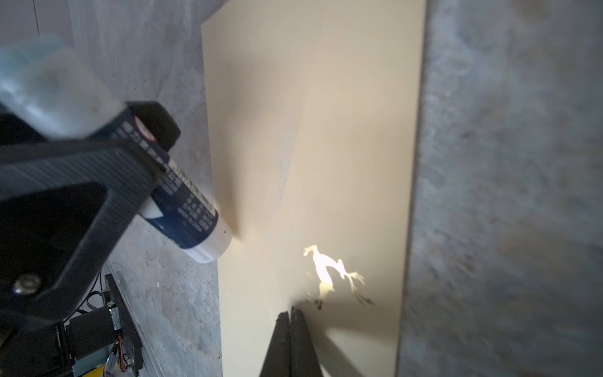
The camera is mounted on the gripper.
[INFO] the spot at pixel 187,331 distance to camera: 7.7 in
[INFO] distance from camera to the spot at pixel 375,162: 2.6 in
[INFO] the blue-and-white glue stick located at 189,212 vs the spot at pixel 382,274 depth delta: 1.0 in
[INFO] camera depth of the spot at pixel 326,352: 3.4 in
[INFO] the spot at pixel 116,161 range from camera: 2.5 in
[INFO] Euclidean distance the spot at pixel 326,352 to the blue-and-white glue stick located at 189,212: 3.2 in
